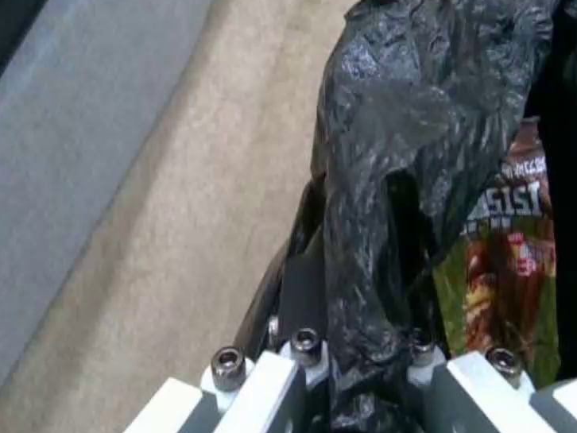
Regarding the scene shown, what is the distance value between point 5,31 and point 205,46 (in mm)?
312

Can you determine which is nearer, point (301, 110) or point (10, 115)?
point (10, 115)

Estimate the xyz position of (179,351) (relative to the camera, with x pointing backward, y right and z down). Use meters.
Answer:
(-0.430, -0.121, 0.112)

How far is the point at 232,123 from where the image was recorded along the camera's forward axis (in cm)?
54.4

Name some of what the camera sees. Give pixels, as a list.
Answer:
- crinkled black bag [414, 113]

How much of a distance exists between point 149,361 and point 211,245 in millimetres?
121

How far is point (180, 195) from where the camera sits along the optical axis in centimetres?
50.6

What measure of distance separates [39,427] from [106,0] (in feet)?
1.110

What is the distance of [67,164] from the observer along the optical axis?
414 millimetres

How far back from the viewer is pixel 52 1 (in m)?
0.357

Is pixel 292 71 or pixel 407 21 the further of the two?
pixel 292 71

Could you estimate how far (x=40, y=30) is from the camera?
0.350m

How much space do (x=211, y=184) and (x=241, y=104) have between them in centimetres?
10.4

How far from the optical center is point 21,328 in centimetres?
42.5

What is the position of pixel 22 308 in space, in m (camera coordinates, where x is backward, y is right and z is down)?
(-0.419, -0.282, 0.074)

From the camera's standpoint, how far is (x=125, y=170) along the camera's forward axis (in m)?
0.513

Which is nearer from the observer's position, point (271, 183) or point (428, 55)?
point (428, 55)

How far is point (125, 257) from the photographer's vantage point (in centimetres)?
47.9
